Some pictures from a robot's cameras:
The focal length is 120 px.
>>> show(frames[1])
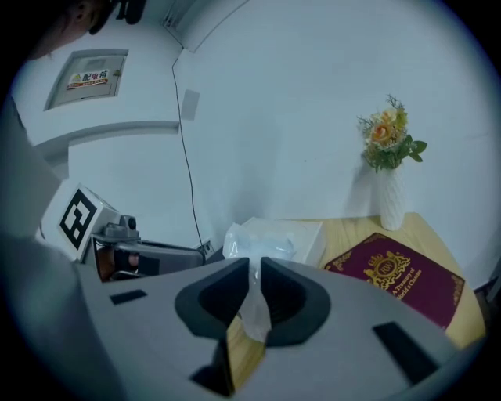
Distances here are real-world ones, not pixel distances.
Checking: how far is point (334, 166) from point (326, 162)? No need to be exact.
About 3cm
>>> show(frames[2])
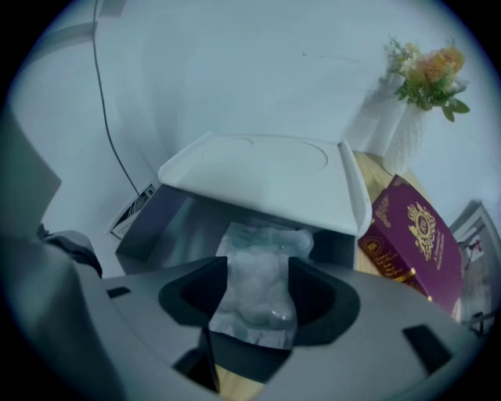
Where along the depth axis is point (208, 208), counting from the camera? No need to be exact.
About 18cm
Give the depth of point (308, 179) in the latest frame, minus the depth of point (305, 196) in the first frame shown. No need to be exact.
-33cm
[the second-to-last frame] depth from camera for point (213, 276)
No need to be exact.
About 6cm
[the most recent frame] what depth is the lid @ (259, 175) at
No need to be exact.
About 12cm
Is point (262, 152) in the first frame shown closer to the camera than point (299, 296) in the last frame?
Nope
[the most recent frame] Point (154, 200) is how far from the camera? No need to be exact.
About 14cm
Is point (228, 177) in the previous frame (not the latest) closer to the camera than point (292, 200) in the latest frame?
Nope
